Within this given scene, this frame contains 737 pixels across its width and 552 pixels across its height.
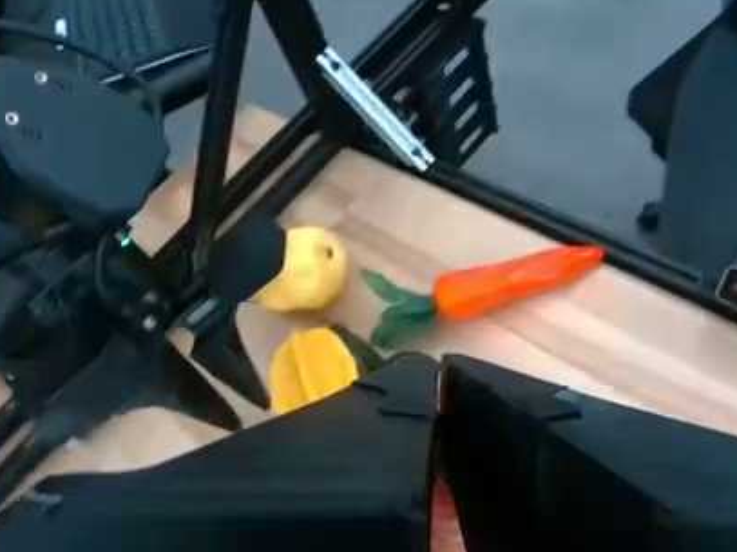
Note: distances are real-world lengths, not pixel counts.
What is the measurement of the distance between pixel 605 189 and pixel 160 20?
94.6 cm

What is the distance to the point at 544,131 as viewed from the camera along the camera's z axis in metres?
1.419

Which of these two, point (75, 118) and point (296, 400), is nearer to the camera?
point (75, 118)

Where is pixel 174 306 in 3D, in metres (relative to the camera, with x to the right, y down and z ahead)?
(-0.109, 0.017, 0.333)

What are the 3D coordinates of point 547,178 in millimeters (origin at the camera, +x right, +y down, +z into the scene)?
(410, -223, 1329)

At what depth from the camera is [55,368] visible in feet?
0.971

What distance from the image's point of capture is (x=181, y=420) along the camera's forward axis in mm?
525

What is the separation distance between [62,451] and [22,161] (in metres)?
0.392

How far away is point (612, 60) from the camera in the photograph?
1.504 metres

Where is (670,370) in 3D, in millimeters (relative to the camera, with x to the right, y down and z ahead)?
(228, 71, 433)

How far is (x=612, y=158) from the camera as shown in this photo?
1317mm

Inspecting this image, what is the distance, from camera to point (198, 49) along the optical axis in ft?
2.402

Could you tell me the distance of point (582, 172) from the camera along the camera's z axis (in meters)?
1.315

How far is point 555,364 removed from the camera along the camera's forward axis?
46.1 cm

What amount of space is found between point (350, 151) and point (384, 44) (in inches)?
5.42

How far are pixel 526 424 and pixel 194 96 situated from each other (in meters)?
0.758

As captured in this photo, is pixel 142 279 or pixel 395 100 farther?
pixel 395 100

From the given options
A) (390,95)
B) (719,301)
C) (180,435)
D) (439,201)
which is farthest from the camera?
(390,95)

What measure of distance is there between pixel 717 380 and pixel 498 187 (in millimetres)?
264

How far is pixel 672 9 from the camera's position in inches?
60.80

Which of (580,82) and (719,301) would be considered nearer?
(719,301)

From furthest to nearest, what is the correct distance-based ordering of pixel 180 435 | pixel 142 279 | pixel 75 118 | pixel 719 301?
pixel 180 435
pixel 719 301
pixel 142 279
pixel 75 118

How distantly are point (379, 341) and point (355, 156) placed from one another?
25.1 cm
